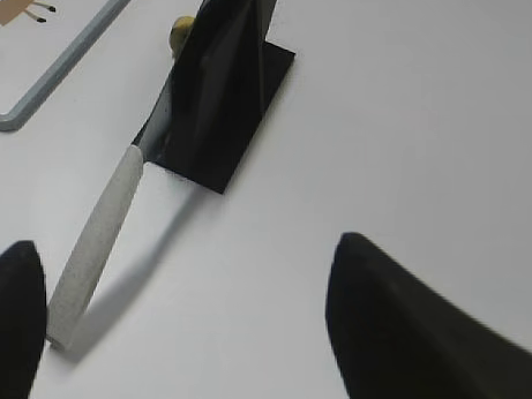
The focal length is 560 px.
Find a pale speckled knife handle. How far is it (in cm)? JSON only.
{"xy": [80, 278], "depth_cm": 31.0}
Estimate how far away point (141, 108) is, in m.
0.44
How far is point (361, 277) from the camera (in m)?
0.10
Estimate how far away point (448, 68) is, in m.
0.50
